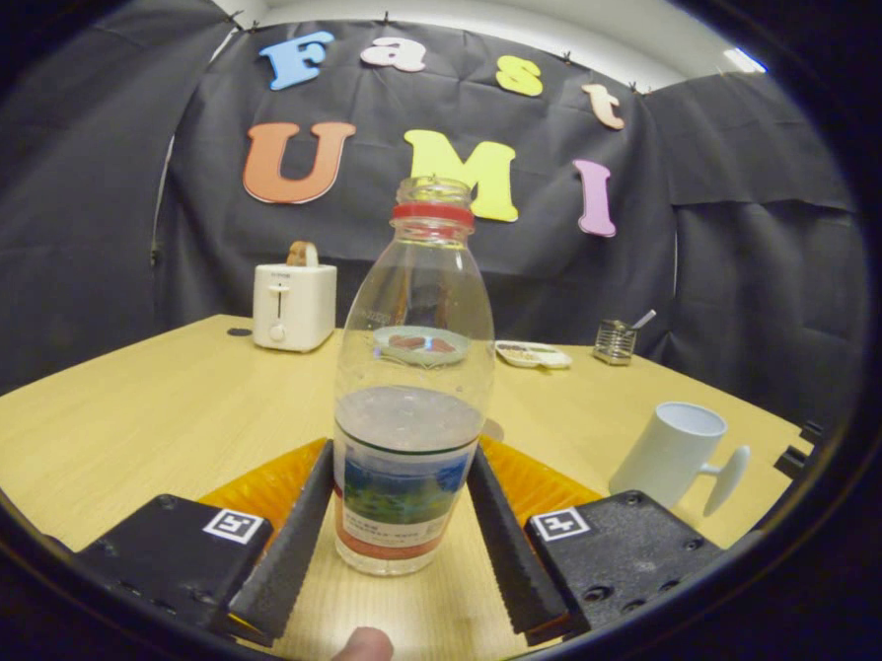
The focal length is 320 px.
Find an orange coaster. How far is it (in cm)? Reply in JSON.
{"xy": [271, 488], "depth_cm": 9.8}
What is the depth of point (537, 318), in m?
0.879
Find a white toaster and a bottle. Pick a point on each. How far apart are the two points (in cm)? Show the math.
White toaster: pixel (293, 304), depth ~ 51.4 cm
Bottle: pixel (412, 413), depth ~ 10.4 cm
Offset in the image plane ~ 18.9 cm
Depth offset = 51.4 - 10.4 = 41.0 cm
Distance = sqrt(offset in the image plane**2 + depth offset**2) = sqrt(18.9**2 + 41.0**2) = 45.1 cm
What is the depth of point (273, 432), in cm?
28.2
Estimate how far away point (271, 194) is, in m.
0.750
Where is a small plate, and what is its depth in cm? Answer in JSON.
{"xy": [533, 353], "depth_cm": 63.0}
